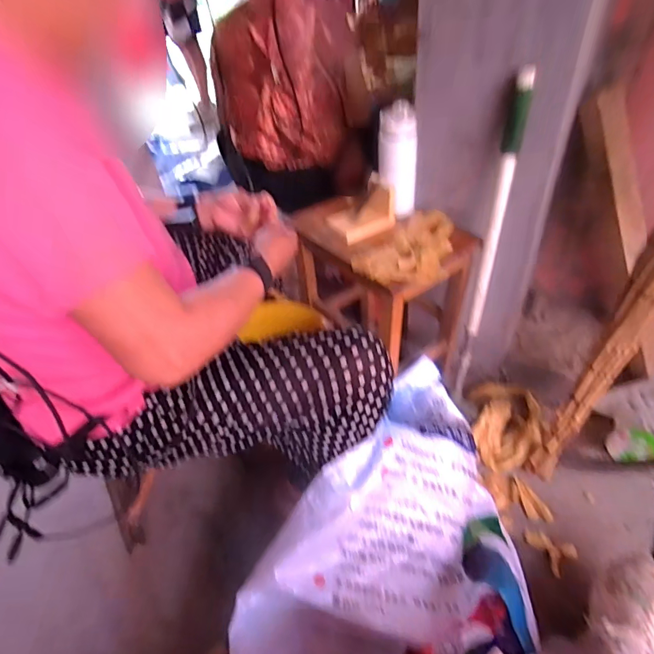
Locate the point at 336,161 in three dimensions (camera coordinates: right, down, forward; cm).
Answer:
(2.8, -48.3, 122.6)

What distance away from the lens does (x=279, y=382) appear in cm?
53.8

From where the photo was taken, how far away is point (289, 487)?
80.9 centimetres

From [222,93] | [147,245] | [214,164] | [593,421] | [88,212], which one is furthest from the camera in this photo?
[214,164]

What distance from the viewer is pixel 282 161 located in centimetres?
119.1

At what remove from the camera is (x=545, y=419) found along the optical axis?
36.89 inches

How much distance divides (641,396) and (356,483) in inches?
29.14

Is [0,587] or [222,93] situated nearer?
[0,587]

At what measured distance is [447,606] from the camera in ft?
2.24

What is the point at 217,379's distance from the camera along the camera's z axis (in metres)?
0.55

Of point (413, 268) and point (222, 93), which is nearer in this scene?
point (413, 268)

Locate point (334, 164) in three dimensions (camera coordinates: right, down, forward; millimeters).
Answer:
(22, -472, 1220)

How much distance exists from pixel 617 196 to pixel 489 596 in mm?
753

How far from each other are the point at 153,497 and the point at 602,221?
3.698 ft

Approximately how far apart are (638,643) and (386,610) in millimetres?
335

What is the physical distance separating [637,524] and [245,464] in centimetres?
76.4

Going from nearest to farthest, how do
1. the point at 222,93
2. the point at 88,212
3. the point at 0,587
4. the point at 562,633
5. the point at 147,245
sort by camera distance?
the point at 88,212, the point at 147,245, the point at 562,633, the point at 0,587, the point at 222,93

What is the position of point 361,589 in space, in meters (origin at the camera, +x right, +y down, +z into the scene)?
(0.050, 0.380, 0.608)

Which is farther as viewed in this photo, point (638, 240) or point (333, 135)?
point (333, 135)

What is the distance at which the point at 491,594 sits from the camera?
63.0 centimetres

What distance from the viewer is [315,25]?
1034 mm

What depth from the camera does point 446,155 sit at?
772 mm

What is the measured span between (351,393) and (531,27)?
58.5cm
